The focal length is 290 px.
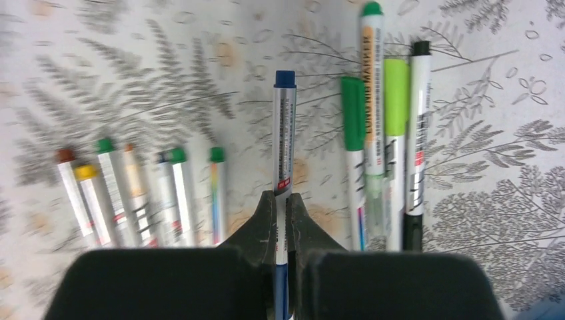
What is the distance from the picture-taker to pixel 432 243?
0.627 feet

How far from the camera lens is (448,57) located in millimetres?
159

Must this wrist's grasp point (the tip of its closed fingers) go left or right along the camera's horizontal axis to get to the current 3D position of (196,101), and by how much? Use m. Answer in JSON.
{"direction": "left", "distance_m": 0.052}

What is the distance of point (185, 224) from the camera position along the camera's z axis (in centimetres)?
18.6

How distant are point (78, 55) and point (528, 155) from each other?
276mm

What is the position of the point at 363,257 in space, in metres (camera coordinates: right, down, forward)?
(0.009, 0.011, 0.034)

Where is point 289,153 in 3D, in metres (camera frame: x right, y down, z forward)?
(0.002, -0.005, 0.133)

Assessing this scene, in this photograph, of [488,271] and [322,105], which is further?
[488,271]

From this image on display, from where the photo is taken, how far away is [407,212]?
0.177 meters

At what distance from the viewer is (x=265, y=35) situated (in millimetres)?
161

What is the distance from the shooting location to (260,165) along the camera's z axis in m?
0.182

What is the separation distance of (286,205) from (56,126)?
16.2cm

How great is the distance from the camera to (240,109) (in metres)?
0.173

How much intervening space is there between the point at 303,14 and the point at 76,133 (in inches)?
6.23

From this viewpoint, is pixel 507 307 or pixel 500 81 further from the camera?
pixel 507 307

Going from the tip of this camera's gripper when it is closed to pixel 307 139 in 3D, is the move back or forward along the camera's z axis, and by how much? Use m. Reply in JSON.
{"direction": "forward", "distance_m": 0.027}

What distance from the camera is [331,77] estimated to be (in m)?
0.165

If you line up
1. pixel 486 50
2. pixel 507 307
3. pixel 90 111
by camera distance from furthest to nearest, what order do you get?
1. pixel 507 307
2. pixel 90 111
3. pixel 486 50

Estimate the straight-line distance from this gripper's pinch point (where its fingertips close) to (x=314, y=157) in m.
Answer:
0.041

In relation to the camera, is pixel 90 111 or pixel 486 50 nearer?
pixel 486 50

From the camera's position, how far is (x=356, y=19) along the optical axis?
156 millimetres

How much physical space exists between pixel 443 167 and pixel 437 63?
62 mm

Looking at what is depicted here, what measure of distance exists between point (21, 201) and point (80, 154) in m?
0.060

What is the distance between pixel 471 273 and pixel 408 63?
0.502 feet

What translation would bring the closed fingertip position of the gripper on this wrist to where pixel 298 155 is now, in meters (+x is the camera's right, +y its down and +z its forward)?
(0.009, -0.023, 0.030)

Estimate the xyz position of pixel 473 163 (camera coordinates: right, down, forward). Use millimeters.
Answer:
(115, 0, 175)

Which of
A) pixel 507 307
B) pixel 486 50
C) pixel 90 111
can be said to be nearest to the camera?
pixel 486 50
